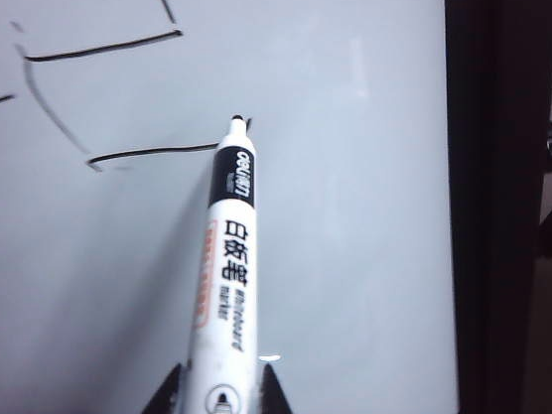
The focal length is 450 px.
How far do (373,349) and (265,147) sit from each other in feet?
0.56

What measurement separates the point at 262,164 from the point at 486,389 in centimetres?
21.3

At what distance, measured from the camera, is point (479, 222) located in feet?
0.76

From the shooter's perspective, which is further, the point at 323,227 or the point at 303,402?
the point at 303,402

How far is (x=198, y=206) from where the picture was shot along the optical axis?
0.26m

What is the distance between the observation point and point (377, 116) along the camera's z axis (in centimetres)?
21.4

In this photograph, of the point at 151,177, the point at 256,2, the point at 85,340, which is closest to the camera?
the point at 256,2

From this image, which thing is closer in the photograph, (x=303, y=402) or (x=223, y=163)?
(x=223, y=163)

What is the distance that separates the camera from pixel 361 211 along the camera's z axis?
0.813 feet

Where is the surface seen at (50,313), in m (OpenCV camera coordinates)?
(-0.165, 0.078, 0.330)

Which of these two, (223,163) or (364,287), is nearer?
(223,163)

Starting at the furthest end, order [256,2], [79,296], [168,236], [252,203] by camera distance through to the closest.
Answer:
[79,296] > [168,236] > [256,2] > [252,203]

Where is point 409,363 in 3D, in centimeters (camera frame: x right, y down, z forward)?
(9.3, 10.9, 32.0)

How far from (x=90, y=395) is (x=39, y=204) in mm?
205

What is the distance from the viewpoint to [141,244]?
279 millimetres

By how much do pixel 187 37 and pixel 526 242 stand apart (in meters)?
0.19

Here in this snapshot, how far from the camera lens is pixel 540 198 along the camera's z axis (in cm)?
20.8

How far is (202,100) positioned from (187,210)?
7.0 centimetres

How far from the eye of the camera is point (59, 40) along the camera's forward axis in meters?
0.21

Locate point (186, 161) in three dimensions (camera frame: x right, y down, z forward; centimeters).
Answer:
(-4.8, -2.4, 23.9)

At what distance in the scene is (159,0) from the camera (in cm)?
19.2

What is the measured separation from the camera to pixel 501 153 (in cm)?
19.7

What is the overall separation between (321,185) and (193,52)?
9.3cm
